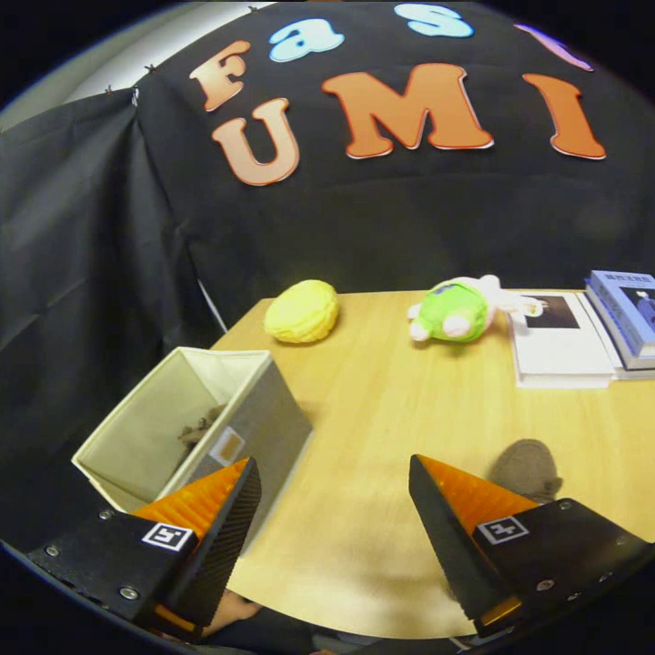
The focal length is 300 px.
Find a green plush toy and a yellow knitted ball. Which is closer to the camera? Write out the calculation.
Green plush toy: at (456, 310), depth ≈ 42.4 cm
Yellow knitted ball: at (302, 311), depth ≈ 58.4 cm
Compare the depths: 42.4 < 58.4
Answer: green plush toy
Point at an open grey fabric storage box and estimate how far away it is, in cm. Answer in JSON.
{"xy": [169, 428], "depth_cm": 35.9}
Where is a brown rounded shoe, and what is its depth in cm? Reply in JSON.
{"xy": [526, 468], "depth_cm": 23.2}
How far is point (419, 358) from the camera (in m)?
0.49
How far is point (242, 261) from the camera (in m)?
1.01
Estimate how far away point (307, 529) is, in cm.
28.5
